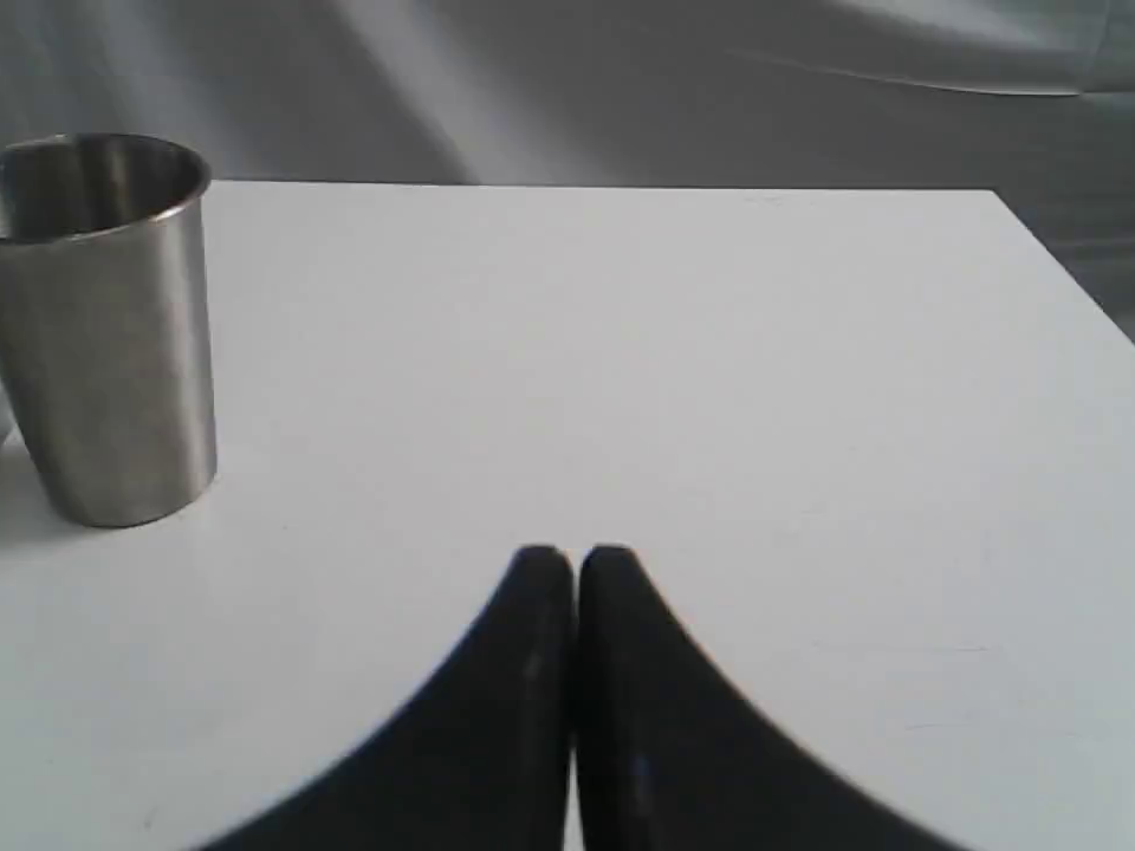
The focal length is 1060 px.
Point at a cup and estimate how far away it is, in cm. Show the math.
Pixel: (62, 214)
Edge pixels: (37, 140), (204, 490)
Apparent span = √((204 − 37)² + (490 − 140)²) = 388 px
True span ≈ 14.0 cm
Depth = focal length × true span / apparent span = 1060 × 14.0 / 388 = 38.2 cm
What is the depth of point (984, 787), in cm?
32.2
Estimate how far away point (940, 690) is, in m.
0.35
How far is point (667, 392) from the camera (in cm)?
49.8
